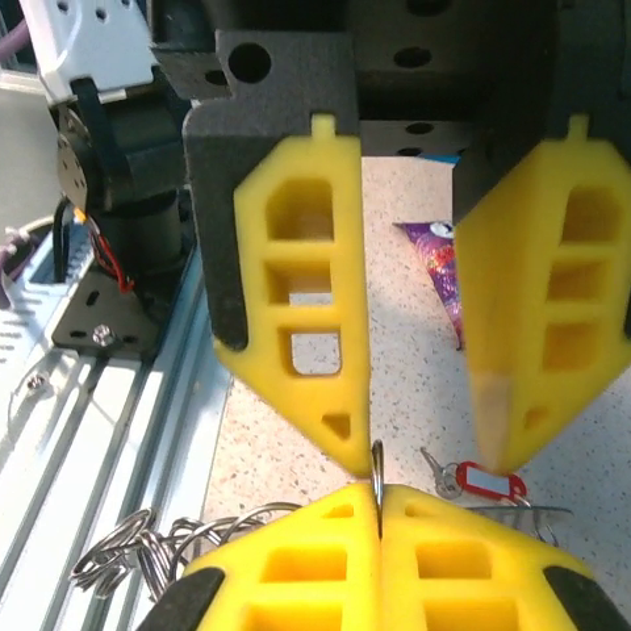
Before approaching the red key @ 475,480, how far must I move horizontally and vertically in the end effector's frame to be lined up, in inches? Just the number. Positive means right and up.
2.5, -6.7
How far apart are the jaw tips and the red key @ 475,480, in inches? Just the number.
10.3
